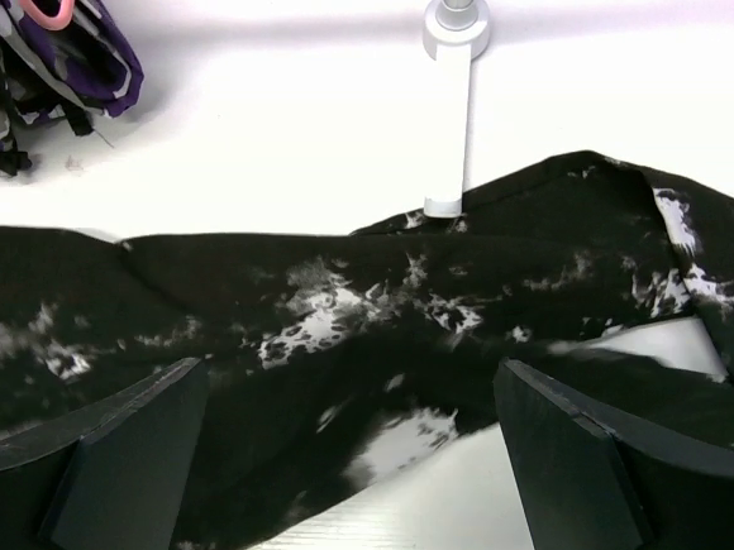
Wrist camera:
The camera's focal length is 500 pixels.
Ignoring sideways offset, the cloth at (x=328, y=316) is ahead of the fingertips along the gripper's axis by 0.16 meters.
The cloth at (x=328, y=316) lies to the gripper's left.
